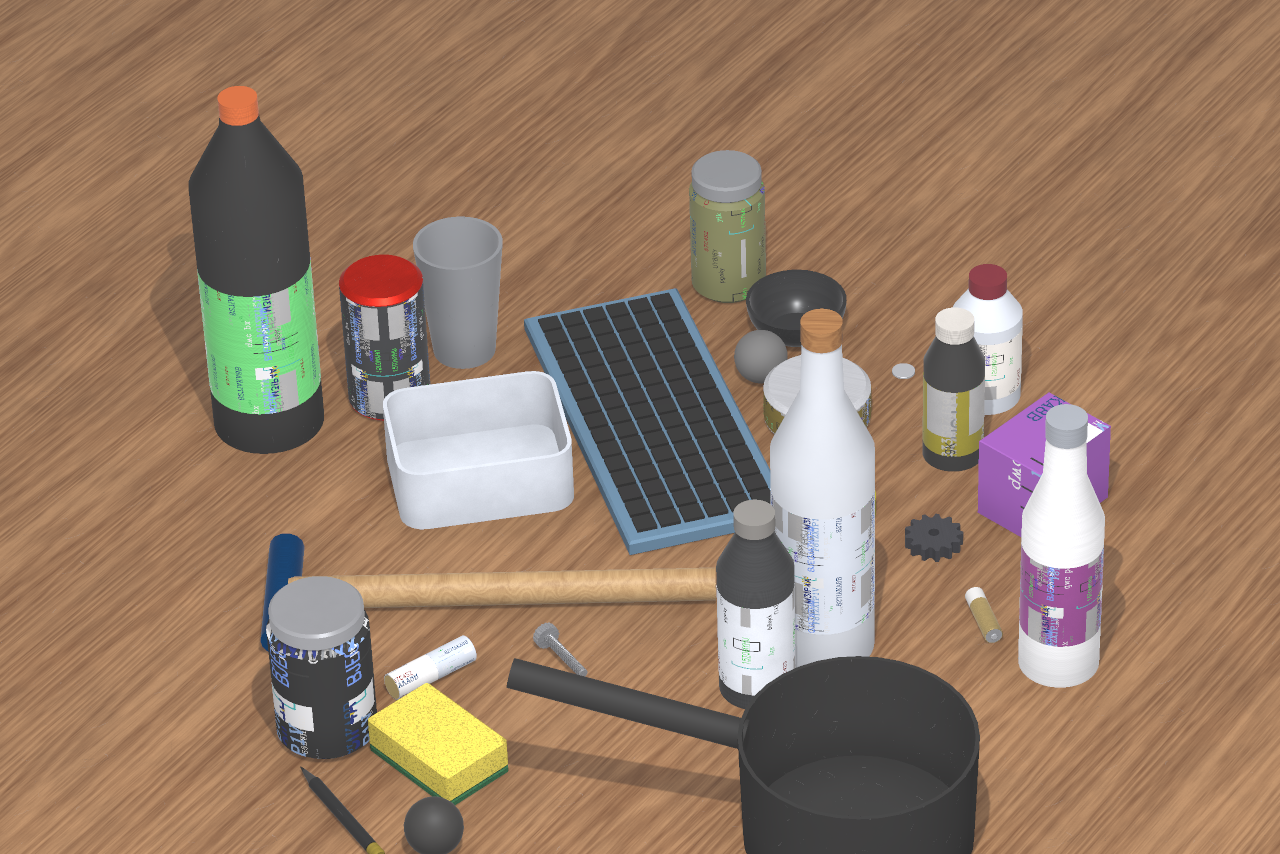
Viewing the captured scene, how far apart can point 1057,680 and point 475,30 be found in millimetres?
999

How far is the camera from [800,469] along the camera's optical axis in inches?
134.77

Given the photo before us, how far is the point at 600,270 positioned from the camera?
155.09 inches

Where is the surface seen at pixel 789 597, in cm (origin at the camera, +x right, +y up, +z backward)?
(10.8, -12.4, -345.8)

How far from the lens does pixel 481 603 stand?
3.599 metres

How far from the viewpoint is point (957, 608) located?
141.41 inches

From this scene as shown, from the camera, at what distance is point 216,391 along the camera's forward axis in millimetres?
3747

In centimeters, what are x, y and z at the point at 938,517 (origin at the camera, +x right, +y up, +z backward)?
(22.9, -6.9, -365.9)

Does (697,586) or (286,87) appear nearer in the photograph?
(697,586)

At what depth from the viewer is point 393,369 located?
3.754m

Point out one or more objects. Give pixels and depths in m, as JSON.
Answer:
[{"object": "battery", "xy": [983, 615], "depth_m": 3.564}, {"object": "bottle", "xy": [826, 501], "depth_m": 3.433}]

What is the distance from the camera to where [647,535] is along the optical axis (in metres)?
3.648

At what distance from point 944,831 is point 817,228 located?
31.49 inches

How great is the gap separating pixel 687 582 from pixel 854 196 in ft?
1.781

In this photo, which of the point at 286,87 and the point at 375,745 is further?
the point at 286,87

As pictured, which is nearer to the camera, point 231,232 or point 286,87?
point 231,232

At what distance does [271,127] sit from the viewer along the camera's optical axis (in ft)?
13.501

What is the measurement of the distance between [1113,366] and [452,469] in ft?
1.819
